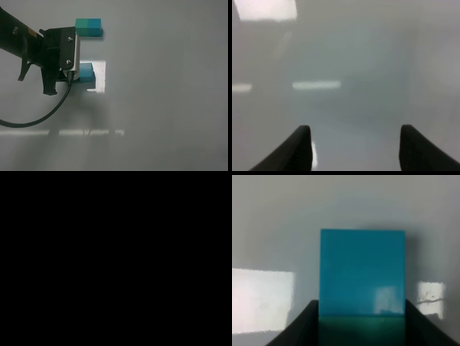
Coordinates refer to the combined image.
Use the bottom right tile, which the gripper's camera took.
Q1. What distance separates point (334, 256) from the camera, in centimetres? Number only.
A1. 8.9

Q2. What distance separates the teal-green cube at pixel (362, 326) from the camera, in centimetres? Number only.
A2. 8.4

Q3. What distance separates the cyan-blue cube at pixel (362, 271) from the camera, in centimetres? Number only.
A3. 8.8

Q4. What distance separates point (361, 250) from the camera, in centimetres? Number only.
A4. 8.9

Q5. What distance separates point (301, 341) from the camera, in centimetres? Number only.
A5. 6.9

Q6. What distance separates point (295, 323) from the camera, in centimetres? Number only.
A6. 7.7

